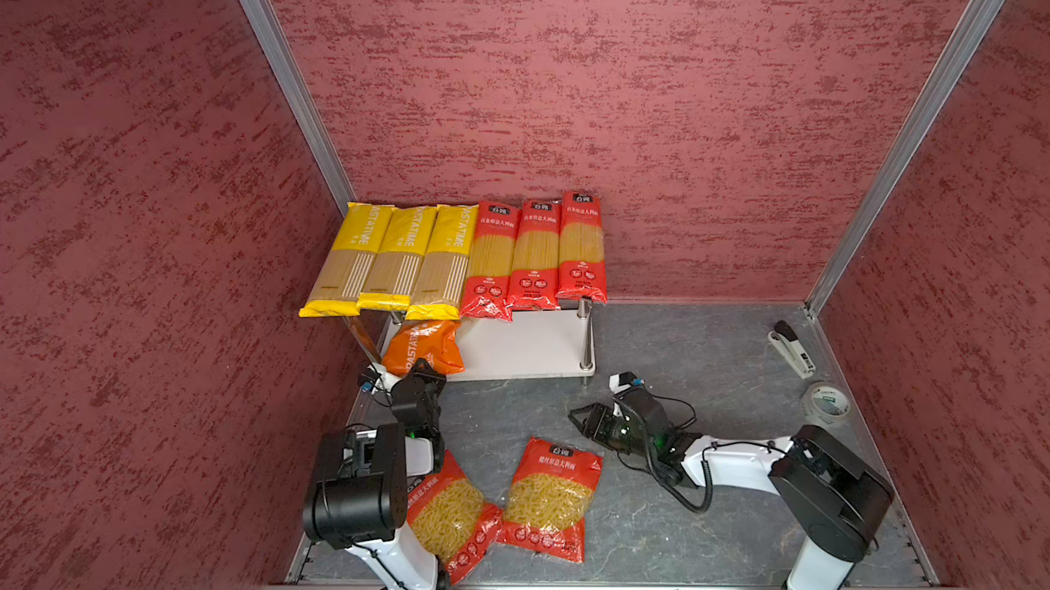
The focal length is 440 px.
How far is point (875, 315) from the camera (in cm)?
102.5
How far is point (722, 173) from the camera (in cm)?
96.0
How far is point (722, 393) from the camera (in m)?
1.052
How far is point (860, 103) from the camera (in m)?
0.855
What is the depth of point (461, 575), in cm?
77.4
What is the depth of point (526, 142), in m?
0.906
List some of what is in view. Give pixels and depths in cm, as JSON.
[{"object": "red spaghetti pack large", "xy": [492, 248], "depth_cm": 80.0}, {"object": "red spaghetti pack", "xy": [581, 277], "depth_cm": 75.6}, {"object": "red spaghetti pack", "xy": [535, 270], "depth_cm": 75.8}, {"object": "white black stapler", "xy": [792, 350], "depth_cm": 109.3}]
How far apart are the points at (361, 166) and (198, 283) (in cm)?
44.7
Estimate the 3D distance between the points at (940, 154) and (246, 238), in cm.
125.7
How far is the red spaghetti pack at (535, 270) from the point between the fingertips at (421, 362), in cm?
36.4
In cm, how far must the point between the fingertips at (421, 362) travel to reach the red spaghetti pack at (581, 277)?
42.1
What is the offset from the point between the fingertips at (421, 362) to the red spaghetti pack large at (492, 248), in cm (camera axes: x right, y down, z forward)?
18.3, -21.2, -14.4
